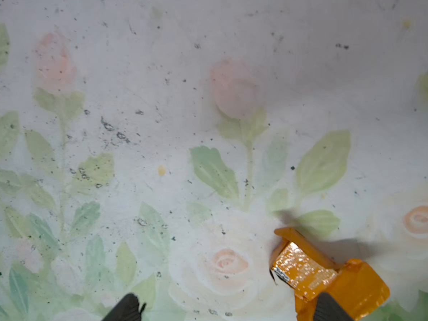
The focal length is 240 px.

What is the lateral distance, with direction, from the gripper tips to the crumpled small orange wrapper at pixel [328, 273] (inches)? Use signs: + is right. 3.0
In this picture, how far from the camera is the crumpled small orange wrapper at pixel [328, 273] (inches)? 7.0
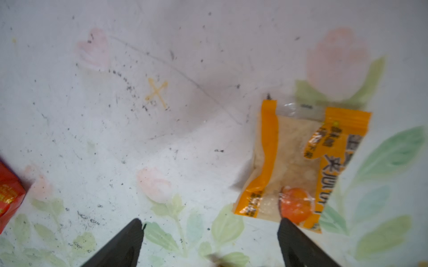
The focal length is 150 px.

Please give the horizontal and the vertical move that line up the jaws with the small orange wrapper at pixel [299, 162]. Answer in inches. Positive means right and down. (2.7, -0.9)
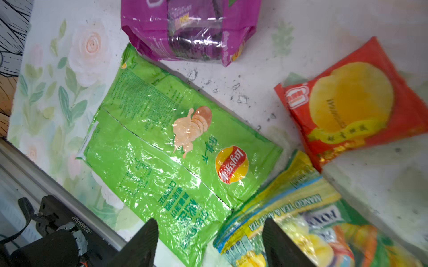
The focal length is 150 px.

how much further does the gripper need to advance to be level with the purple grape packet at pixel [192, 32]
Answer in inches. 3.8
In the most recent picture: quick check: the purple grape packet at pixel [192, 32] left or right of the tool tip left
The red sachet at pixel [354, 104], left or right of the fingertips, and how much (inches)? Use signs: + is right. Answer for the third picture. 4.8
